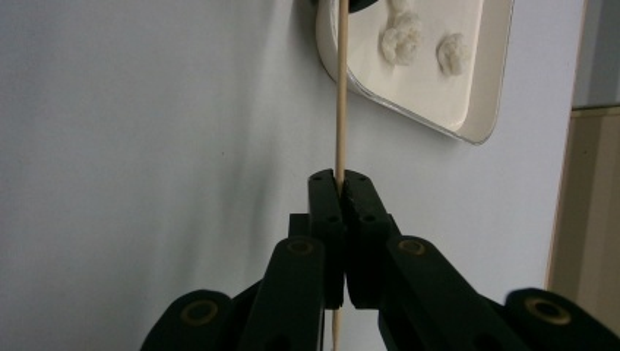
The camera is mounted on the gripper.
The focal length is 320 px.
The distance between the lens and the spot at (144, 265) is 100 mm.
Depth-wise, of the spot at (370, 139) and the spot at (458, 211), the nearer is the spot at (370, 139).
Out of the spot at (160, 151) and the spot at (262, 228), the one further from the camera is the spot at (262, 228).
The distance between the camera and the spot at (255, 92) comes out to 121 mm.
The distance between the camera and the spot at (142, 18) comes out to 96 mm.
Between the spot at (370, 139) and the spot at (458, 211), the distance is 104 mm.
